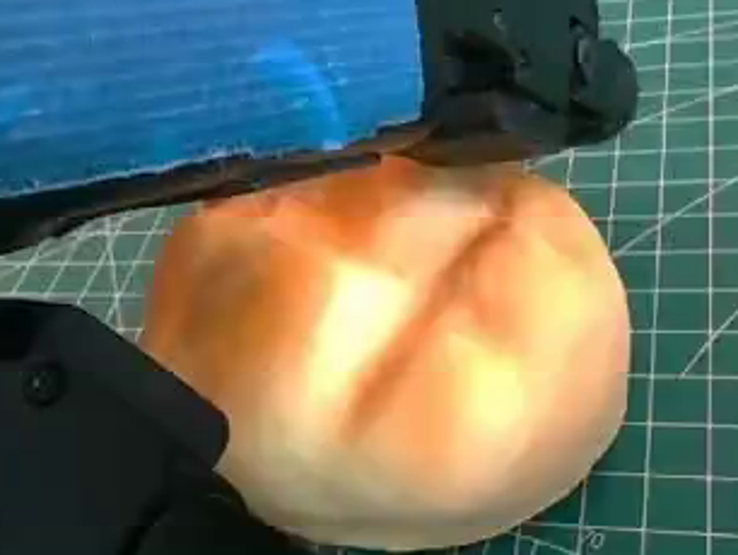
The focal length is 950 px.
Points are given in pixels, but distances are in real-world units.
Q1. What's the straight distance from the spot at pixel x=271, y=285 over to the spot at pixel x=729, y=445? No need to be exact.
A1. 3 in.

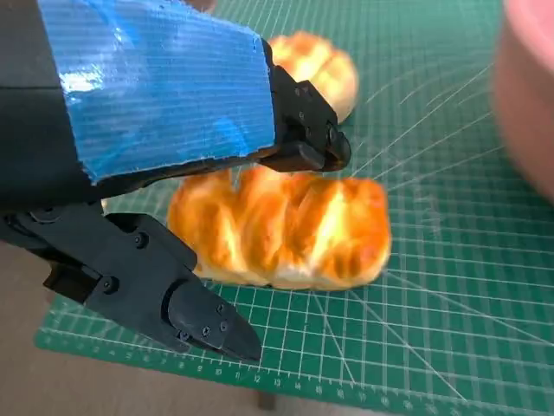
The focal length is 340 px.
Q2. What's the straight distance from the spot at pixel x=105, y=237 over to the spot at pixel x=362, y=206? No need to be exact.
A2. 4 in.

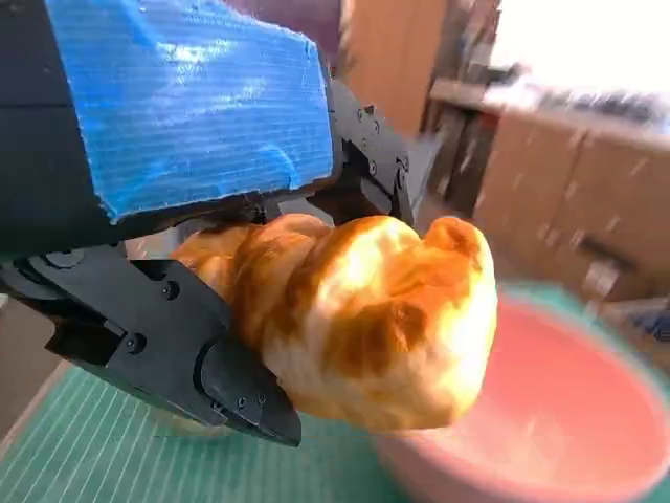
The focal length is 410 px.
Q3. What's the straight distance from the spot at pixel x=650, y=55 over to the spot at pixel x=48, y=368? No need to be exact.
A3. 97 in.

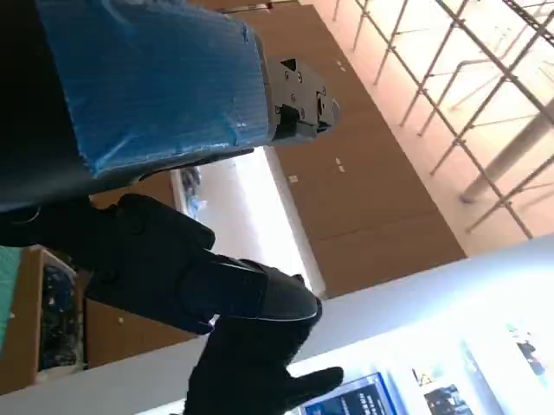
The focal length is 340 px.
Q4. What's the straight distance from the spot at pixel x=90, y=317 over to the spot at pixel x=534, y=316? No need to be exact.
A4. 76 in.

